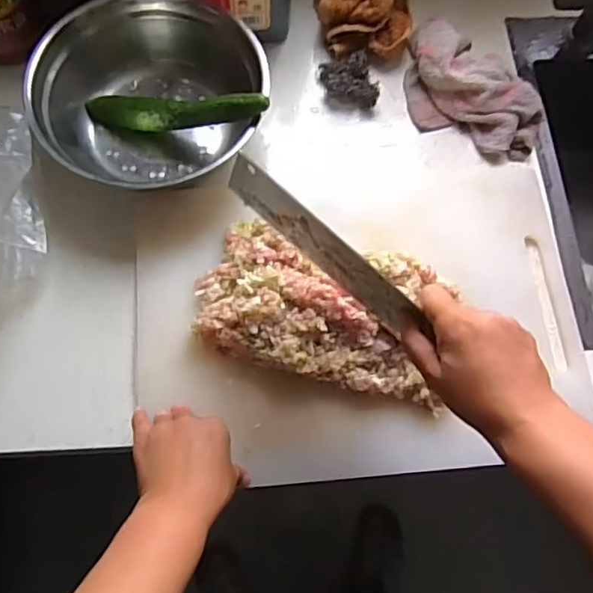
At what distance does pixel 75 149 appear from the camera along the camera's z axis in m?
0.636

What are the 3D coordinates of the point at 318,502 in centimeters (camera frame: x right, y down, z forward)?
(5.0, 48.2, 129.7)

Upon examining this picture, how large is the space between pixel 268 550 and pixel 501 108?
101.1 cm

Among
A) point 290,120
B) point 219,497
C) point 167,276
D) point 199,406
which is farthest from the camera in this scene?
point 290,120

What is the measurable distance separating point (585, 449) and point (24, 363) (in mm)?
521

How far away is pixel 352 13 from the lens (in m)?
0.706

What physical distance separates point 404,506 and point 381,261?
92.9cm

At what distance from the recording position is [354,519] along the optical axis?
1.300 meters

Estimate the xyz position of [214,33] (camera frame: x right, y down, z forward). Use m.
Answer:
(-0.090, -0.286, 0.603)

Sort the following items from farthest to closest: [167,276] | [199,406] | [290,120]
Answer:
[290,120], [167,276], [199,406]

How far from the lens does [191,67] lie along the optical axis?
2.108ft

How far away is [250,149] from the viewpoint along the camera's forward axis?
1.938 feet

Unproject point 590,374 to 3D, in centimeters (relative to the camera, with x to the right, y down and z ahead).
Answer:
(31.8, 8.4, 61.1)

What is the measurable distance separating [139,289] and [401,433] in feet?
1.043

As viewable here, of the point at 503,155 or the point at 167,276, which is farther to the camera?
the point at 503,155

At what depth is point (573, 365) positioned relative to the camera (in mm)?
618

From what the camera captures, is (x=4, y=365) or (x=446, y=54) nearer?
(x=4, y=365)

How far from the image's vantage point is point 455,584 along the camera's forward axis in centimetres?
125.2

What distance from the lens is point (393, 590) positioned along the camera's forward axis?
1.256 m

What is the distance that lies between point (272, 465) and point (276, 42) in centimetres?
54.8

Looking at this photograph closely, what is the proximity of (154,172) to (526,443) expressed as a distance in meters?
0.502

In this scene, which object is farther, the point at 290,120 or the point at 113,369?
the point at 290,120

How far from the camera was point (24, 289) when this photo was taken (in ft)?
1.949
